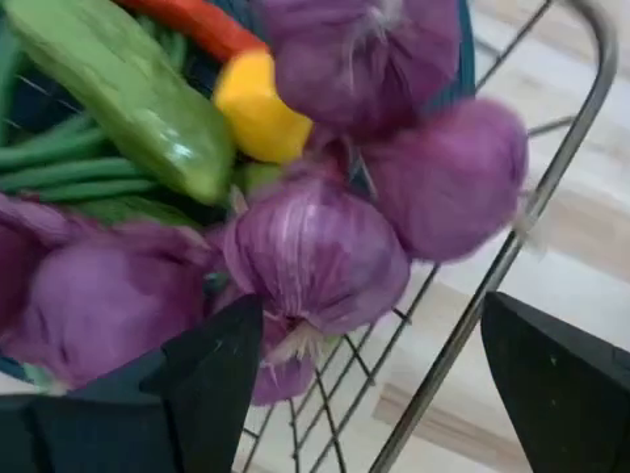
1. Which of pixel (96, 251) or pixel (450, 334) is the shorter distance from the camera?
pixel (96, 251)
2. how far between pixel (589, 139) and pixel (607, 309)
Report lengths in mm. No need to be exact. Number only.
103
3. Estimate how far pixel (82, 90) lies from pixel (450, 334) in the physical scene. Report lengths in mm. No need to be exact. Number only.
221
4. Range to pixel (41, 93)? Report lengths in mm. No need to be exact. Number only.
225
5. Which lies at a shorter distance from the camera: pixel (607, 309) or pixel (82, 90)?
pixel (82, 90)
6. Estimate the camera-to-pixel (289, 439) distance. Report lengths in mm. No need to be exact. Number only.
251
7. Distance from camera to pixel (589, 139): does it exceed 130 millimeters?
Yes
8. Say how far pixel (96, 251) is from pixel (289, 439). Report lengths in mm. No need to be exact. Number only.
173
